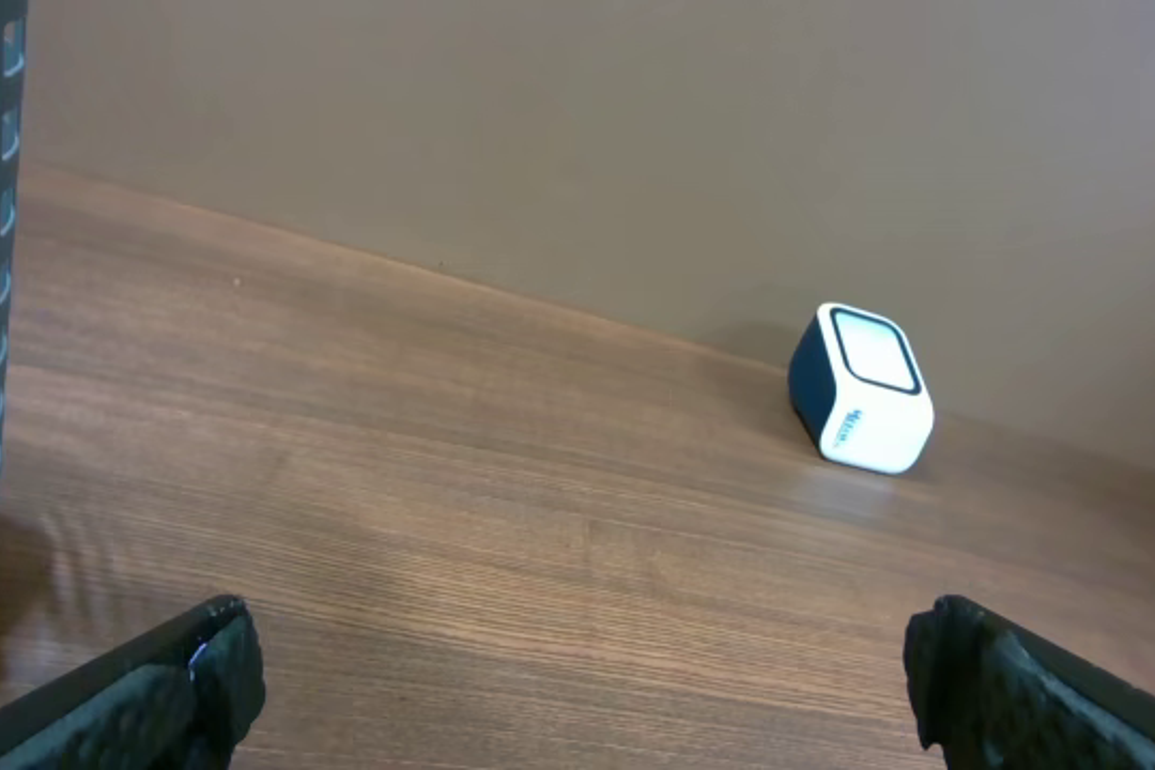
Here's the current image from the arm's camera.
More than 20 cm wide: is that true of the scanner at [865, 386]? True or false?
false
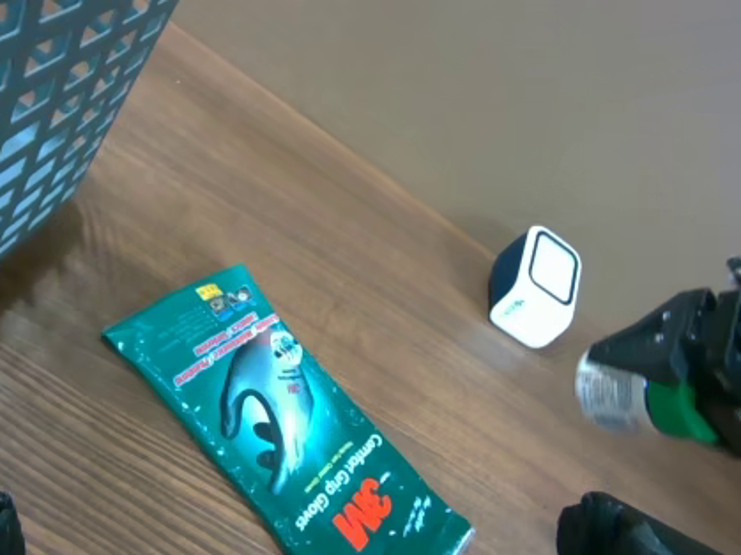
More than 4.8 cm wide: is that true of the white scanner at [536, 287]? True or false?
true
